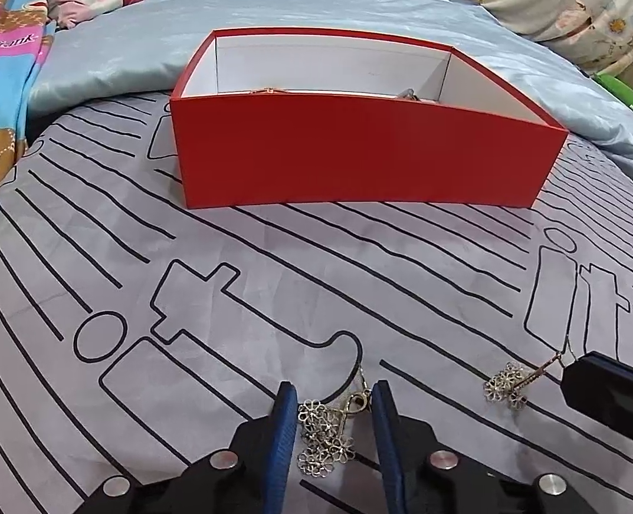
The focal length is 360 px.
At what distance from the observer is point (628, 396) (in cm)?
7.5

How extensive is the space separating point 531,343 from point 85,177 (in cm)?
28.5

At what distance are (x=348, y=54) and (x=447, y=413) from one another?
30.9 centimetres

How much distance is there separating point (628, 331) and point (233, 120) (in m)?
0.250

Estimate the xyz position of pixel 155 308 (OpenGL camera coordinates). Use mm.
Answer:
(-70, -21, -145)

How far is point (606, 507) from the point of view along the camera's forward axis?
0.090 m

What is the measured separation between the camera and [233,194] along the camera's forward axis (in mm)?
190

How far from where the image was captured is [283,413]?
3.91 inches

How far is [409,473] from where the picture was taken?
0.070 m

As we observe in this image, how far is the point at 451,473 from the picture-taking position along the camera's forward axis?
66 mm

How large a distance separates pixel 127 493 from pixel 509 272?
19.4 cm

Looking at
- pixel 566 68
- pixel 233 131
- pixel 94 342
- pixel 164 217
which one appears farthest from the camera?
pixel 566 68

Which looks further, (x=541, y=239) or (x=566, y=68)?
(x=566, y=68)

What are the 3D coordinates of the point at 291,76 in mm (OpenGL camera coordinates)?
(-24, 171, -311)

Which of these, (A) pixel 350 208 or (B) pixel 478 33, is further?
(B) pixel 478 33

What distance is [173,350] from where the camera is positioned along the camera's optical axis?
0.133m

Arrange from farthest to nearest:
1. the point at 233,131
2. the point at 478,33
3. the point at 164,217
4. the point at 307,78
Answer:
the point at 478,33, the point at 307,78, the point at 164,217, the point at 233,131

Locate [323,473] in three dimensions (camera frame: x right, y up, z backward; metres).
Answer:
(0.002, -0.072, -0.106)

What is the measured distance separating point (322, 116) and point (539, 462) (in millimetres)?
180

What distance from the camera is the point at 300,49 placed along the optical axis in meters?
0.293

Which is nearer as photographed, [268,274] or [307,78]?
[268,274]

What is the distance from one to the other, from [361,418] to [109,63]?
38.3 centimetres

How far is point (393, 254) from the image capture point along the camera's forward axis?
0.178m
